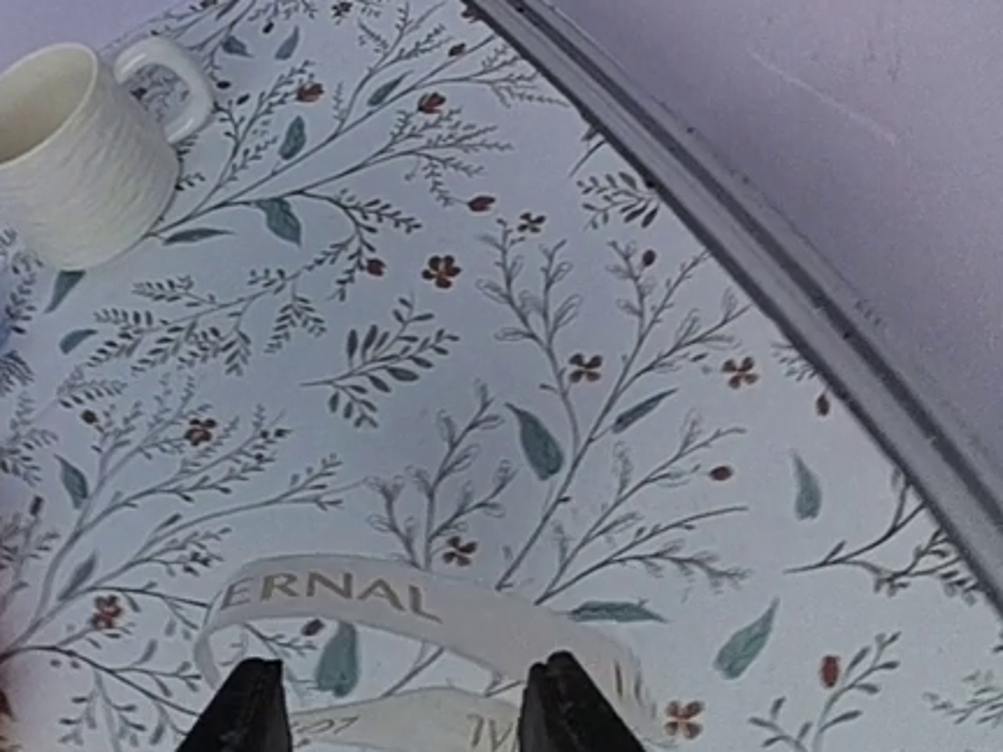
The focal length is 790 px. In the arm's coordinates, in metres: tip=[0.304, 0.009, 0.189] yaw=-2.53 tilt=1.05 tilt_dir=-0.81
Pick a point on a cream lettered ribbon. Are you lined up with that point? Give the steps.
Cream lettered ribbon: at (460, 729)
Where the gripper would land if lowered straight down: (541, 721)
Offset right in the image ≈ -0.029 m
Offset up in the image ≈ -0.001 m
Image right, in the arm's axes = (cos(yaw), sin(yaw)) = (cos(-2.53), sin(-2.53)) = (-0.819, -0.574)
Image up, in the arm's axes = (-sin(yaw), cos(yaw)) = (0.574, -0.819)
Move = offset right * image right + offset up * image up = -0.029 * (-0.819, -0.574) + (-0.001) * (0.574, -0.819) = (0.023, 0.017) m
Target = tip + move = (0.304, 0.009) + (0.023, 0.017) = (0.327, 0.026) m
Distance to move = sqrt(0.023^2 + 0.017^2) = 0.029 m
Lined up (within 0.02 m)? 0.029 >= 0.02, so no
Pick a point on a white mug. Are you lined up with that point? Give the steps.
White mug: at (68, 156)
Where the gripper would land if lowered straight down: (541, 721)
Offset right in the image ≈ -0.187 m
Offset up in the image ≈ 0.241 m
Image right, in the arm's axes = (cos(yaw), sin(yaw)) = (cos(-2.53), sin(-2.53)) = (-0.819, -0.574)
Image up, in the arm's axes = (-sin(yaw), cos(yaw)) = (0.574, -0.819)
Move = offset right * image right + offset up * image up = -0.187 * (-0.819, -0.574) + 0.241 * (0.574, -0.819) = (0.291, -0.090) m
Target = tip + move = (0.304, 0.009) + (0.291, -0.090) = (0.595, -0.081) m
Distance to move = sqrt(0.291^2 + (-0.090)^2) = 0.305 m
Lined up (within 0.02 m)? 0.305 >= 0.02, so no
